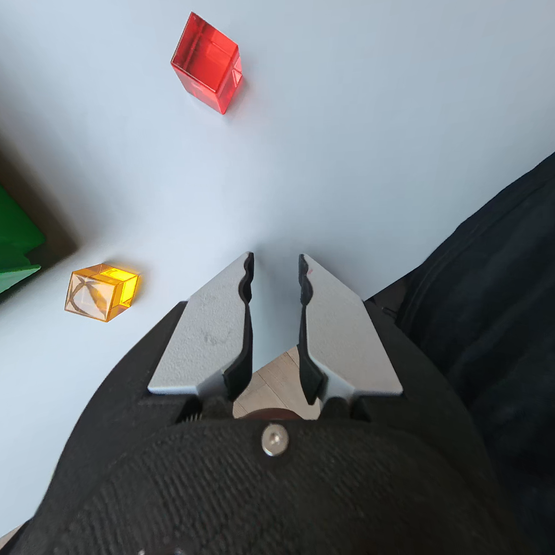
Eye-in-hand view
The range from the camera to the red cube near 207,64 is 113 mm.
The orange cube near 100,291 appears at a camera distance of 133 mm.
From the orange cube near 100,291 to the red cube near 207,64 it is 131 mm.
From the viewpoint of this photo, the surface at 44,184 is 141 mm away.
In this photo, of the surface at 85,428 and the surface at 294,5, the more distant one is the surface at 294,5.
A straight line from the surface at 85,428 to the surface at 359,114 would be 188 mm long.
